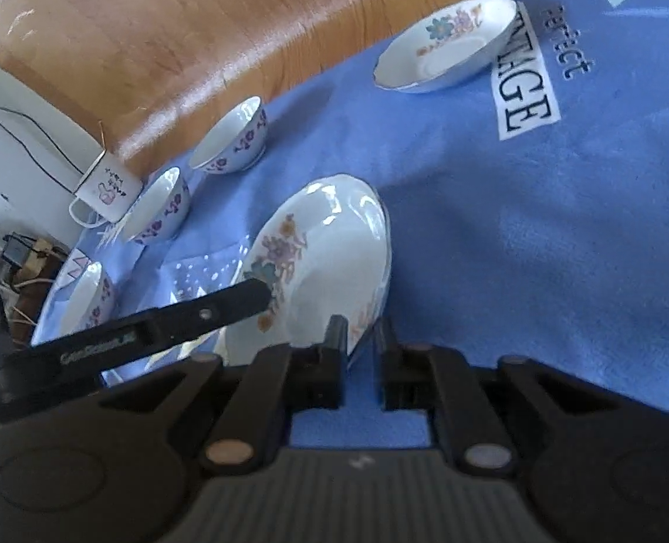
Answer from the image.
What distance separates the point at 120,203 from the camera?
Approximately 60.3 cm.
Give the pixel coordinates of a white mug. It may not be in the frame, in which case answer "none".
106,193
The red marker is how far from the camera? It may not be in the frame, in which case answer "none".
none
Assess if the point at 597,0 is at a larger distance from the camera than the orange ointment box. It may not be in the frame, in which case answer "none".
none
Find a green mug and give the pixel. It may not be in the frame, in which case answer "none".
none
